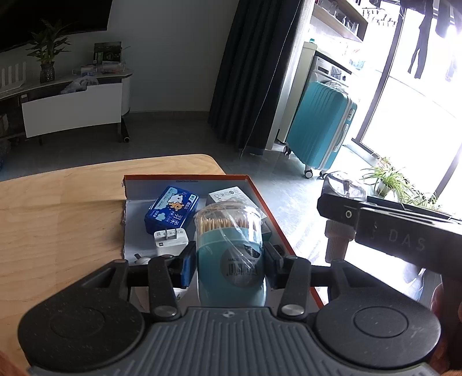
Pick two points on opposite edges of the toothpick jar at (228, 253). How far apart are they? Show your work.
Real size ≈ 3.9 cm
Opposite edges: (197, 255), (263, 252)
Apparent size = sqrt((263 - 197)^2 + (255 - 252)^2) = 66 px
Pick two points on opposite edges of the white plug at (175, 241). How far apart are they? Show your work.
Real size ≈ 4.0 cm
Opposite edges: (155, 244), (188, 240)
Apparent size = sqrt((188 - 155)^2 + (244 - 240)^2) = 33 px
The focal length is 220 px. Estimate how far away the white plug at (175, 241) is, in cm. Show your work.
Distance = focal length * real size / apparent size = 220 * 4.0 / 33 = 26.7 cm
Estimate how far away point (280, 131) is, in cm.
170.6
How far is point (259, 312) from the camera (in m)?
0.060
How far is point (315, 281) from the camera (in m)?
0.091
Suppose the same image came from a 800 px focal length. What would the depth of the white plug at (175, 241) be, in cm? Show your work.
Distance = focal length * real size / apparent size = 800 * 4.0 / 33 = 97.0 cm
